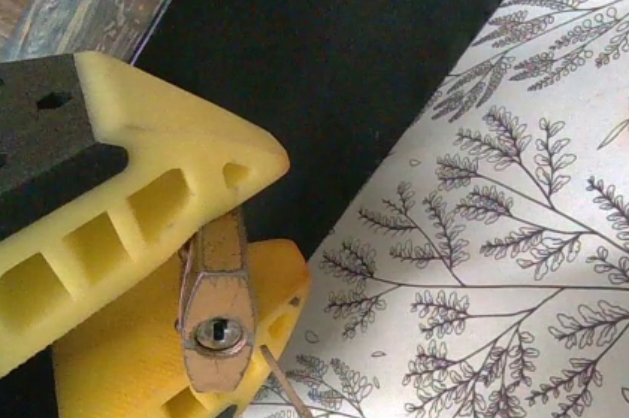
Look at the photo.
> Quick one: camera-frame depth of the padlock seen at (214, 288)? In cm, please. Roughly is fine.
About 9 centimeters.
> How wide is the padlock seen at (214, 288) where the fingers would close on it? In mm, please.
About 12 millimeters.
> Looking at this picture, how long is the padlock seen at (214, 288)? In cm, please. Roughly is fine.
About 3 centimeters.
